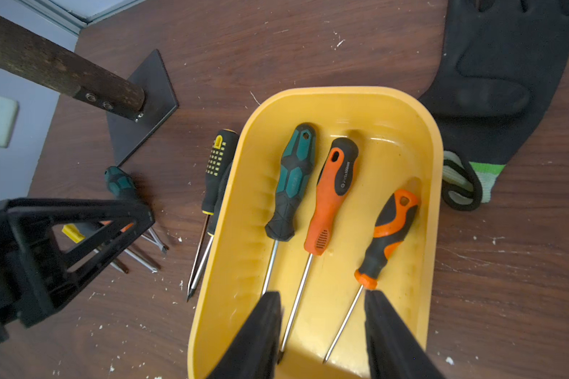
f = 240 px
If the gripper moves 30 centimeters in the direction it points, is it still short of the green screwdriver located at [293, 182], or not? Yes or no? No.
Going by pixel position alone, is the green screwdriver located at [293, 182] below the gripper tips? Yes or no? No.
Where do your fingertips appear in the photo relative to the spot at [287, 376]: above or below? Above.
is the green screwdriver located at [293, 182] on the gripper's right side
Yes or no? No.
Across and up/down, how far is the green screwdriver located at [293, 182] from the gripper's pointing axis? 2.3 centimeters left / 2.7 centimeters down.
